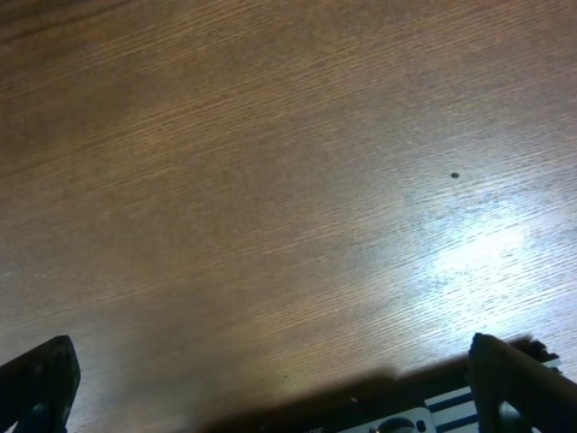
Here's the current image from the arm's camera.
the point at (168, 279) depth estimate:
0.273 m.
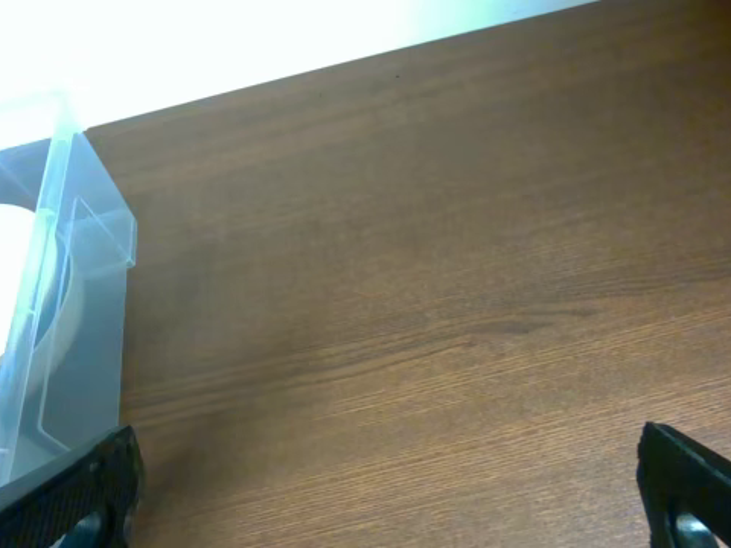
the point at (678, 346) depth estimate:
0.348 m.
